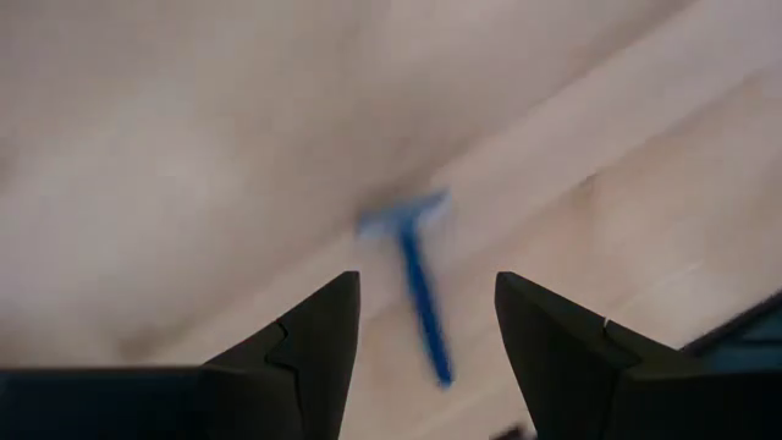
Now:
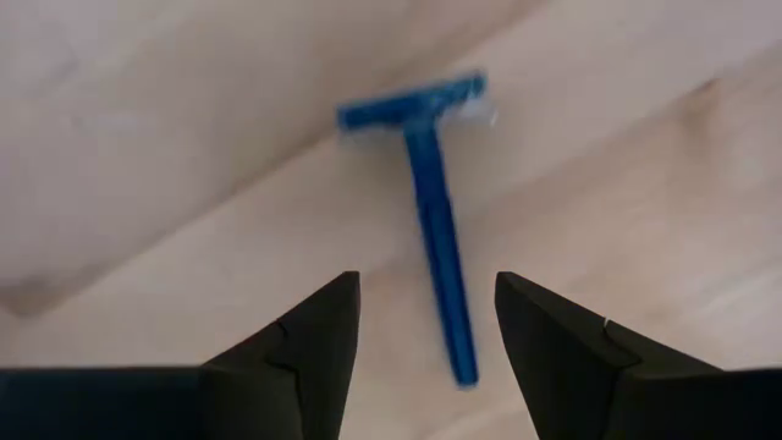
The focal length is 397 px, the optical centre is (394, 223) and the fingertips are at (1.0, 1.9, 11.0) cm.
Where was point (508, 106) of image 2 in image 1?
[463, 206]
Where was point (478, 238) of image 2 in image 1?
[444, 291]
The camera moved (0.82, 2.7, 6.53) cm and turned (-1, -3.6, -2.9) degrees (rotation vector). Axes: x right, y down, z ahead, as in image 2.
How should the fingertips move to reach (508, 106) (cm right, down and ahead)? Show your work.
In image 1: (463, 206)
Lens distortion: small
Without the rotation = (463, 206) rotated by (1, 3.6, 2.9) degrees = (490, 203)
Parallax in y = 203 - 106 = 97 px
Pixels from centre = 203 - 223 = -20 px
Depth = (focal length × move down - pixels from centre × move ahead) / parallax = (397 × 2.7 - (-20) × 6.53) / 97 = (1071.9 - (-130.6)) / 97 = 1202.5 / 97 = 12.4 cm
Right of the camera = (x - centre x) × depth / focal length = (508 - 394) × 12.4 / 397 = 3.6 cm
Down from the camera = (y - centre y) × depth / focal length = (106 - 223) × 12.4 / 397 = -3.7 cm
Offset = (right, down, depth) - fingertips = (3.6, -3.7, 12.4) - (1.0, 1.9, 11.0) = (2.6, -5.6, 1.4) cm
Between the fingers? no
